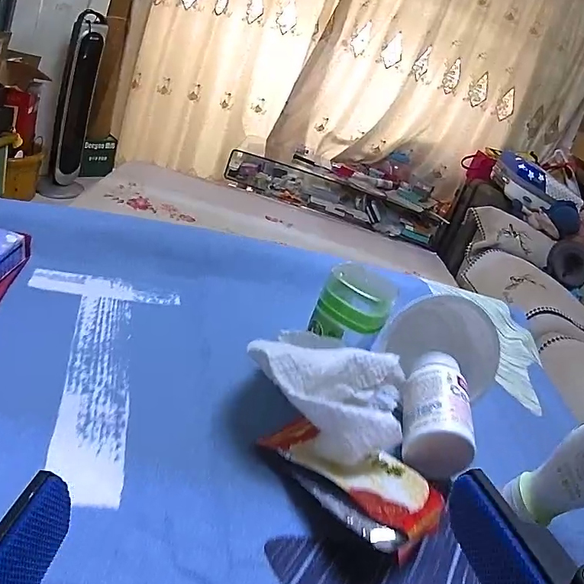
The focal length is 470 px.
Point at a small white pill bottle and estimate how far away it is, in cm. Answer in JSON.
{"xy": [438, 414], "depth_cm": 26.4}
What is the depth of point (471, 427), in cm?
26.3
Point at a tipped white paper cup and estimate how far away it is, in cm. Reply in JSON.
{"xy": [450, 335], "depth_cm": 31.4}
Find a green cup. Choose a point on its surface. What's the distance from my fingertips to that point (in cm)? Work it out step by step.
Where the fingertips would meet: at (252, 472), depth ≈ 13.1 cm
Green cup: at (350, 300), depth ≈ 31.7 cm
Ahead = object depth - fingertip depth = 31.7 - 13.1 = 18.6 cm
Right of the fingertips ≈ 6.7 cm
Down from the fingertips ≈ -6.8 cm
Distance = √(ahead² + right² + down²) = √(18.6² + 6.7² + (-6.8)²) = 20.9 cm
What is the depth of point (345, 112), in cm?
255.0
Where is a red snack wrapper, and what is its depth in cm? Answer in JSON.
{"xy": [365, 496], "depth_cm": 22.3}
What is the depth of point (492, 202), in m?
2.139
